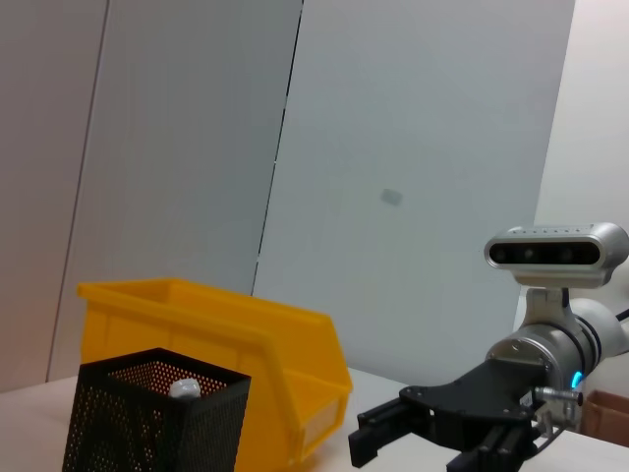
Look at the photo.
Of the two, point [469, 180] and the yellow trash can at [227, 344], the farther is point [469, 180].
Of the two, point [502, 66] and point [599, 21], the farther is point [599, 21].
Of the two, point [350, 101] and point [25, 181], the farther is point [350, 101].
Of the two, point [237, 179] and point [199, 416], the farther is point [237, 179].
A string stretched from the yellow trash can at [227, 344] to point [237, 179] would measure 45 cm.
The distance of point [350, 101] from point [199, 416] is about 70 cm.
